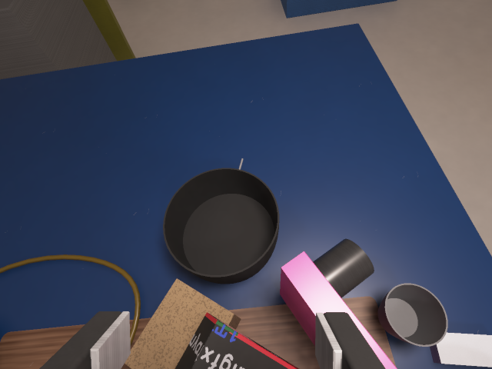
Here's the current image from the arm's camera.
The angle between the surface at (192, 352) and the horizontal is 56°.
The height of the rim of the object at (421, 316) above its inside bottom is 4.3 cm.
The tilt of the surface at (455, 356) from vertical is 90°.
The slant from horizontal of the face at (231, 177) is 88°.
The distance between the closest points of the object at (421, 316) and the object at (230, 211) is 12.1 cm.
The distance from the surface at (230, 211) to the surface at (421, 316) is 25.0 cm.
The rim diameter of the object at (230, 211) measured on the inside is 13.2 cm.
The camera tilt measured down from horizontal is 59°.
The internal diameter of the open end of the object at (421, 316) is 5.2 cm.
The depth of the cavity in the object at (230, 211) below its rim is 5.9 cm.
